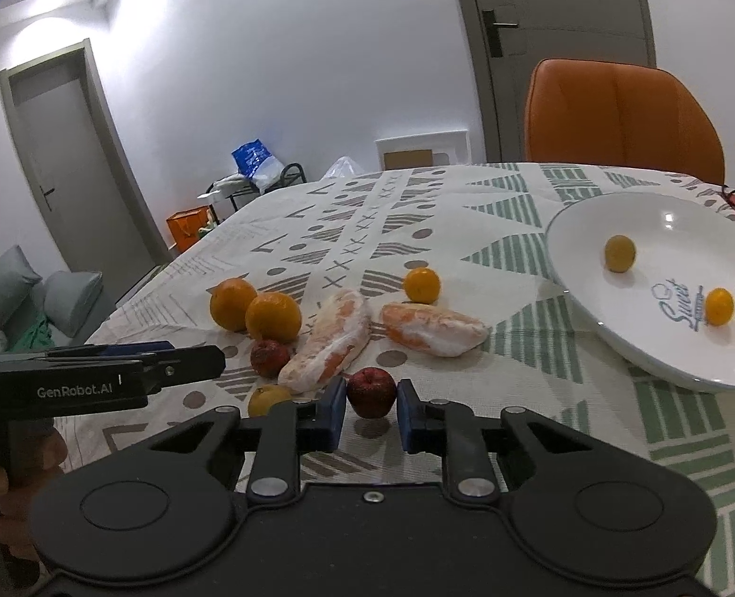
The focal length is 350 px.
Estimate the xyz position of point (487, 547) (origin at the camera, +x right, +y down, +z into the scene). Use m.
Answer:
(0.018, 0.037, 0.041)

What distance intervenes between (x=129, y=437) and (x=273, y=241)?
0.255m

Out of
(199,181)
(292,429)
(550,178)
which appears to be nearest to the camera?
(292,429)

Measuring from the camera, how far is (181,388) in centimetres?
22.2

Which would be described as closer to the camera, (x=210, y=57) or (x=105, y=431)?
(x=105, y=431)

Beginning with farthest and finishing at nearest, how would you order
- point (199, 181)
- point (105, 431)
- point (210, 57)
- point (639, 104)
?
point (199, 181) → point (210, 57) → point (639, 104) → point (105, 431)

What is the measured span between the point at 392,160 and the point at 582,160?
3.922 feet

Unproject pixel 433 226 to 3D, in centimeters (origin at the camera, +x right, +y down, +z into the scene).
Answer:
(5.9, -6.5, 30.8)

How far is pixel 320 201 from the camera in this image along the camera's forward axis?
460 millimetres

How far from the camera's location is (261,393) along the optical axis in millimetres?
179

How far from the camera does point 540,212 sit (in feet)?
0.957

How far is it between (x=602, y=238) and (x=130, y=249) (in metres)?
2.844

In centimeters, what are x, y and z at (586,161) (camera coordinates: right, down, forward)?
(41.2, -26.1, 53.8)

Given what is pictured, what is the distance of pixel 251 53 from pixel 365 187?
1.685 m

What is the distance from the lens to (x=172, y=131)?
1938mm

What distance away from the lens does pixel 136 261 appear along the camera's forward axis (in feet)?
7.520

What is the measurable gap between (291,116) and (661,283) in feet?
6.170

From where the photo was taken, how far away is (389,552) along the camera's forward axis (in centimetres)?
4.2

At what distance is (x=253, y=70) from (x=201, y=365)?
1.962 metres

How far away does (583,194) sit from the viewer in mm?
304

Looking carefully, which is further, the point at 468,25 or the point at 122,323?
the point at 468,25

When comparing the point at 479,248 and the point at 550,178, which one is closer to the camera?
the point at 479,248

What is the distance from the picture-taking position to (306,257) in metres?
0.321
